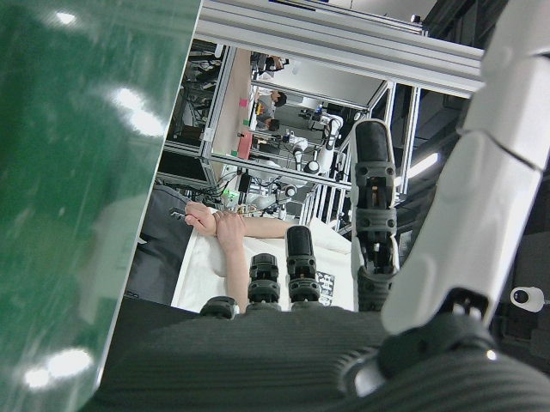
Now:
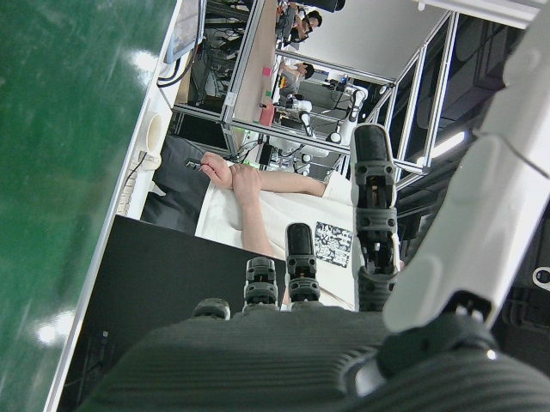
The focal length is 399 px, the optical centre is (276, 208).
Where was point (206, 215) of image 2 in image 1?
[189, 262]
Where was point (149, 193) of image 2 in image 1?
hidden
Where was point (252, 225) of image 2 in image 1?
[236, 271]
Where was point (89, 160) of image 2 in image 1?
[85, 332]
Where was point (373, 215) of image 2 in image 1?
moved
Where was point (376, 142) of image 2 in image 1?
moved
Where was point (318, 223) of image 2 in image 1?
hidden
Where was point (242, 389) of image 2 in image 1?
on the gripper
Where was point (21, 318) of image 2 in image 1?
out of view
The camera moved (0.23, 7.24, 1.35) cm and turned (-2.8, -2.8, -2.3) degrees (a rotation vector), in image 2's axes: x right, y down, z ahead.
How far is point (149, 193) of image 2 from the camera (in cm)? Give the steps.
In image 1: hidden, so can't triangulate
Depth by eye: about 122.2 cm
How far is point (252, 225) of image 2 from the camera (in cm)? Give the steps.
In image 1: (236, 271)
Lens distortion: small
Without the rotation = (236, 271) rotated by (2.8, 2.8, 2.3) degrees = (254, 250)
Shift in y = 250 - 225 = 25 px
Pixels from centre = 250 - 208 = 42 px
Depth = (focal length * move down - pixels from centre * move ahead) / shift = (399 * 7.24 - 42 * 1.35) / 25 = (2888.76 - 56.7) / 25 = 2832.06 / 25 = 113.3 cm
